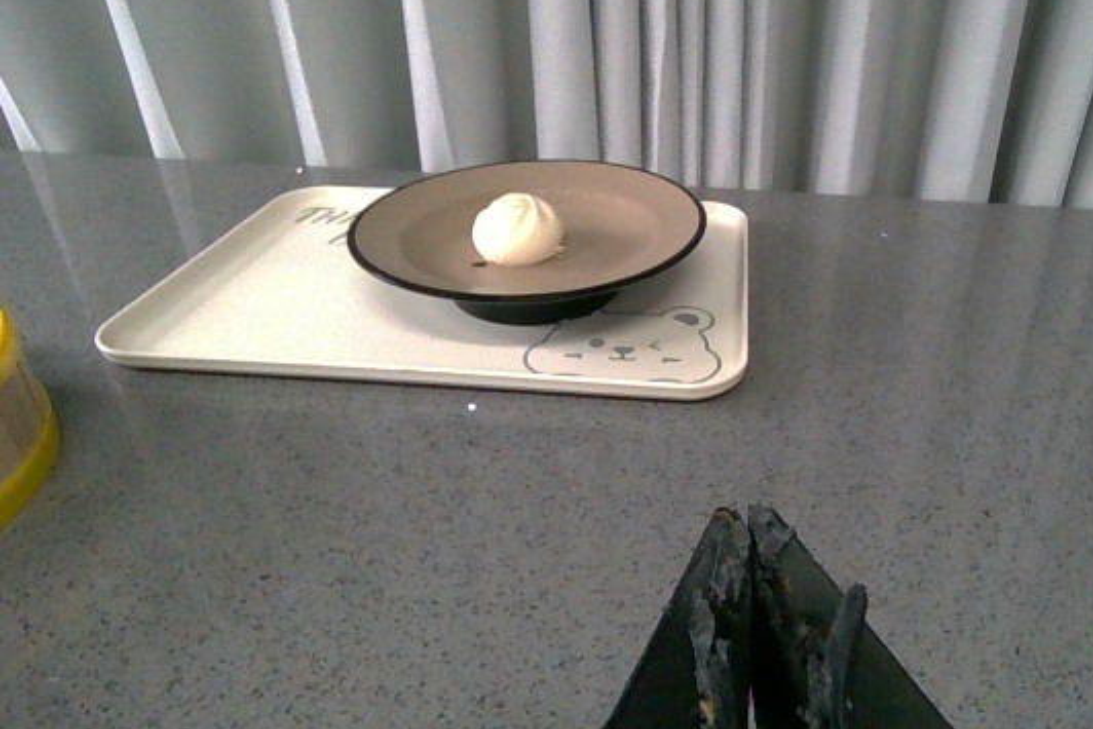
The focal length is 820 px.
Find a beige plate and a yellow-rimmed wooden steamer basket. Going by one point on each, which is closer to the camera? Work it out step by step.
Beige plate: at (631, 222), depth ~ 56.7 cm
Yellow-rimmed wooden steamer basket: at (29, 432), depth ~ 37.2 cm
Comparison: 37.2 < 56.7
Closer: yellow-rimmed wooden steamer basket
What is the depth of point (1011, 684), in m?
0.290
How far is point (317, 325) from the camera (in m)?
0.502
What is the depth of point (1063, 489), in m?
0.381
